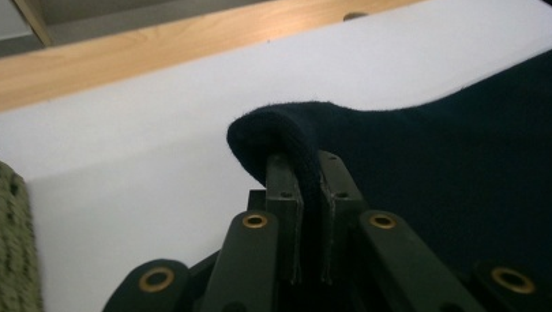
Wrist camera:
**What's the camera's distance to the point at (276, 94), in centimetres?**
26.2 centimetres.

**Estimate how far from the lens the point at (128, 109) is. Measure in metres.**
0.237 metres.

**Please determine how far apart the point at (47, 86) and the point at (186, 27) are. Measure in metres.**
0.151 metres.

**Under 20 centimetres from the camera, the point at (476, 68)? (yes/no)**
No.

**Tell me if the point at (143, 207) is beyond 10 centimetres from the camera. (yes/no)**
Yes.

